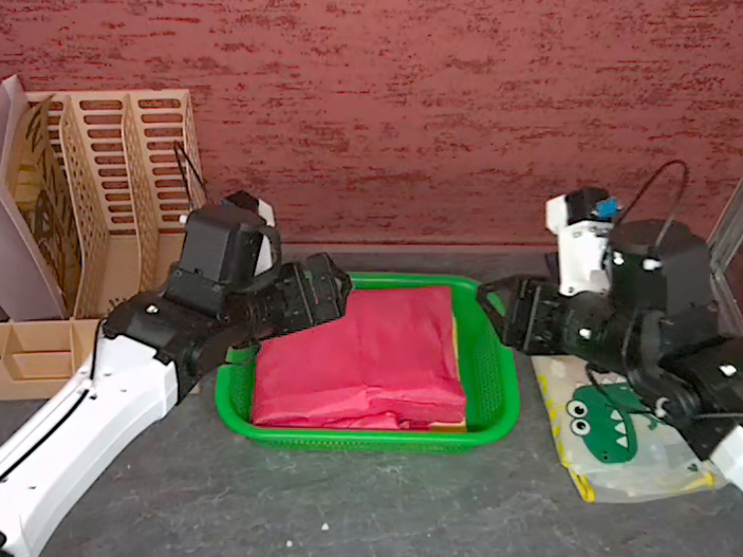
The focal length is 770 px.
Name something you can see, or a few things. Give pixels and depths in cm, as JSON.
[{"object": "brown patterned book", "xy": [42, 190], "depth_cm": 103.2}, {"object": "lilac folder", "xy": [10, 280], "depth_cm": 97.6}]
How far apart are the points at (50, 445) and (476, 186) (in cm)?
84.5
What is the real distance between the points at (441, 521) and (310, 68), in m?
0.608
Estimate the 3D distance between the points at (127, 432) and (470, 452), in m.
0.552
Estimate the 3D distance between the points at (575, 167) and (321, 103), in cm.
39.7
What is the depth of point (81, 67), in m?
1.014
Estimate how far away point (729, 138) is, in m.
1.107
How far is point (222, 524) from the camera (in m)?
0.938
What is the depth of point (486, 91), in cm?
104.5
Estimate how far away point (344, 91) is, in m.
1.046
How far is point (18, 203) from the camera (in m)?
0.918
